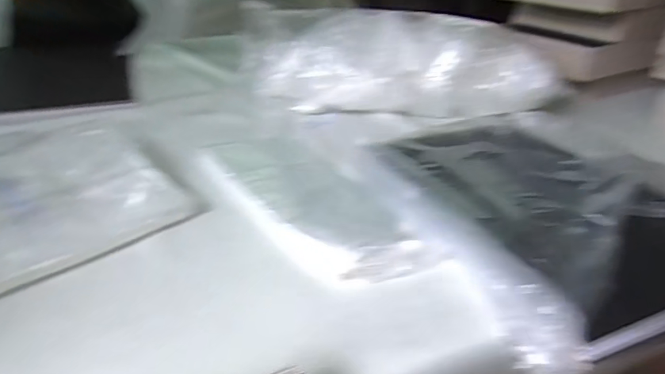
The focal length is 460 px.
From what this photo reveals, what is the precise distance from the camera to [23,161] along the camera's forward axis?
551mm

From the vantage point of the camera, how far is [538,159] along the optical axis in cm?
58.0

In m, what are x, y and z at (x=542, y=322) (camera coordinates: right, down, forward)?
(0.154, 0.100, 0.335)

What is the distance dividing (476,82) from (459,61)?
4.3 cm

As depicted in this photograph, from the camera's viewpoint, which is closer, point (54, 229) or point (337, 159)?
point (54, 229)

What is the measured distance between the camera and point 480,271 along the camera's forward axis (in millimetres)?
389

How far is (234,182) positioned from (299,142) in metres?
0.141

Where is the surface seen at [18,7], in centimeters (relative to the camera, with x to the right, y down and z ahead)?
(-76.3, -43.7, 115.0)

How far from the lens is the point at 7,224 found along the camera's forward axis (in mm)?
461

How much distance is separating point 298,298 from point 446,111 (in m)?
0.489

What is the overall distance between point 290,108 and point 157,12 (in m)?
0.516

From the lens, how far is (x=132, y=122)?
0.693 metres

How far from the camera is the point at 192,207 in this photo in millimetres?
526

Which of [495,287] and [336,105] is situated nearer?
[495,287]

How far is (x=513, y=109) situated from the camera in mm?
748

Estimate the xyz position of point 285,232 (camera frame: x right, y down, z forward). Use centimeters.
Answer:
(-4.8, 4.7, 48.2)

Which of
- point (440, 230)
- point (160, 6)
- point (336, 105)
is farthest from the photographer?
point (160, 6)

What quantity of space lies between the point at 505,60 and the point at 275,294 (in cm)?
53.3

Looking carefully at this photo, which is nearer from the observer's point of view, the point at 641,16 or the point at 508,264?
the point at 508,264

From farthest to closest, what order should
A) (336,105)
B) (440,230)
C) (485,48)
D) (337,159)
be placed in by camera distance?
(336,105)
(485,48)
(337,159)
(440,230)

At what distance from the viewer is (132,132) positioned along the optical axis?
25.68 inches

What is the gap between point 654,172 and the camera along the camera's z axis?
1.702 feet
